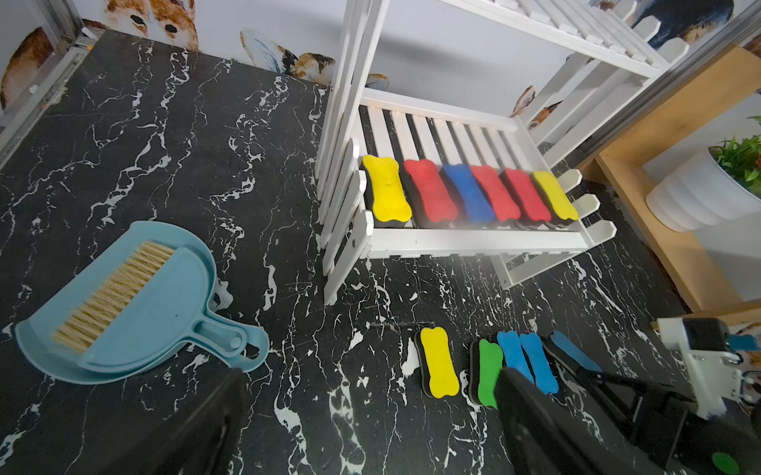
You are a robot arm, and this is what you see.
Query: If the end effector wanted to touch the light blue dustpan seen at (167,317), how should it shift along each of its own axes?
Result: left: 0.195 meters, down: 0.095 meters, forward: 0.130 meters
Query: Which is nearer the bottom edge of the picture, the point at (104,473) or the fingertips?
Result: the point at (104,473)
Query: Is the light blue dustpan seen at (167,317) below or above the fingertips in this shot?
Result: above
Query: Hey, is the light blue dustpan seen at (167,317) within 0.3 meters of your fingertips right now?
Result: yes
